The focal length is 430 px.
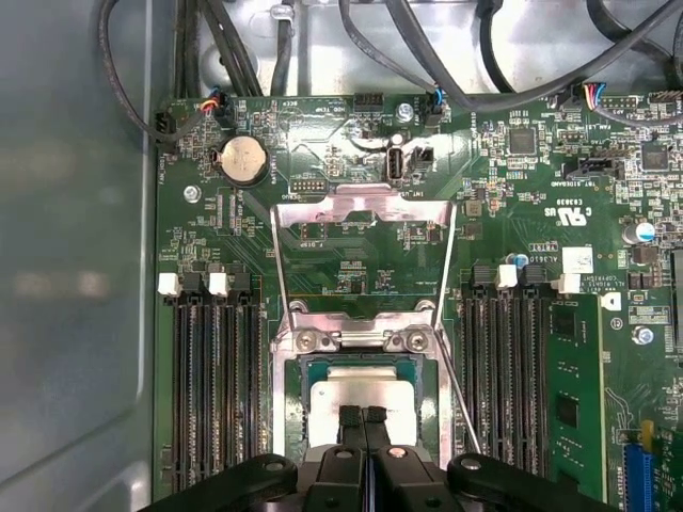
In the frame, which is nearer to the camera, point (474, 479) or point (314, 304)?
point (474, 479)

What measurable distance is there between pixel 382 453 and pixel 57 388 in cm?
9.9

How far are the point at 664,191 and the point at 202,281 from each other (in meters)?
0.201

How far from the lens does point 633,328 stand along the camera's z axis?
18.0 cm

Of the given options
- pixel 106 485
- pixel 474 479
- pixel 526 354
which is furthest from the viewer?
pixel 526 354

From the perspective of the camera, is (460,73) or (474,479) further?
(460,73)

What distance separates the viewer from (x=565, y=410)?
16.3cm

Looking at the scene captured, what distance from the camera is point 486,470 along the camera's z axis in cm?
10.3

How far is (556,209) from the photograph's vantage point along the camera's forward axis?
184 millimetres

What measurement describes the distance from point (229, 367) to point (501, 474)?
117 millimetres

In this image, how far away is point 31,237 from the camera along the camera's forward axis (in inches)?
4.66

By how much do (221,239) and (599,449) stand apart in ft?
0.546

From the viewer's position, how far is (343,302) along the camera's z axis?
18.3 centimetres

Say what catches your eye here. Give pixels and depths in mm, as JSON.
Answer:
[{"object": "thin locking lever", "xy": [461, 399], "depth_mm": 179}, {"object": "cpu cover", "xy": [363, 204], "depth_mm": 181}]

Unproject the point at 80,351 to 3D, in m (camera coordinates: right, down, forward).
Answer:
(-0.085, 0.030, 0.139)

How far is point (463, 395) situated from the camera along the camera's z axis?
0.179 m

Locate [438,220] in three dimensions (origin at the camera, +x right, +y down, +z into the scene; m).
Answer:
(0.043, -0.017, 0.183)

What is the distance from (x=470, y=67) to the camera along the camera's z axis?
0.201 metres
